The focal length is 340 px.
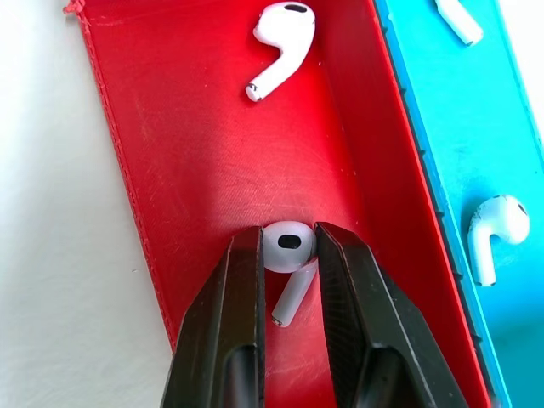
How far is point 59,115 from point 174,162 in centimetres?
3.8

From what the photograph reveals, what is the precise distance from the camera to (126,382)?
4.01 inches

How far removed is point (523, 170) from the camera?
0.151 metres

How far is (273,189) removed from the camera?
0.370ft

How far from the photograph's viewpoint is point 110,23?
0.349 ft

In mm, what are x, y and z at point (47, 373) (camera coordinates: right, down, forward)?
(-65, 51, 98)

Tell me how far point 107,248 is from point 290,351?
0.216 ft

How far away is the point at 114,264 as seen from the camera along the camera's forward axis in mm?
103

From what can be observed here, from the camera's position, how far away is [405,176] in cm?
10.0

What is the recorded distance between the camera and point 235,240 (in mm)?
83

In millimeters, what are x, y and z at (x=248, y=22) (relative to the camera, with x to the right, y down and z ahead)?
(-7, -63, 116)

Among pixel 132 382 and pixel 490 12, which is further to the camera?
pixel 490 12

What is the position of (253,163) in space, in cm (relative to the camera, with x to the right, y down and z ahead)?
(-0.5, -1.3, 11.2)

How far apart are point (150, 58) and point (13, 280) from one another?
0.080 metres

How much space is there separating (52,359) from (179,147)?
75mm

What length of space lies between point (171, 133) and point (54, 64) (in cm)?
4.2

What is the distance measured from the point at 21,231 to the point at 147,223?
0.037 metres

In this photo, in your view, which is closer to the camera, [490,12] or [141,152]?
[141,152]

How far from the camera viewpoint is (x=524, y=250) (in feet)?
0.469

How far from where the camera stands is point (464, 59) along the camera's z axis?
0.150m

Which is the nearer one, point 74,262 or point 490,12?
point 74,262
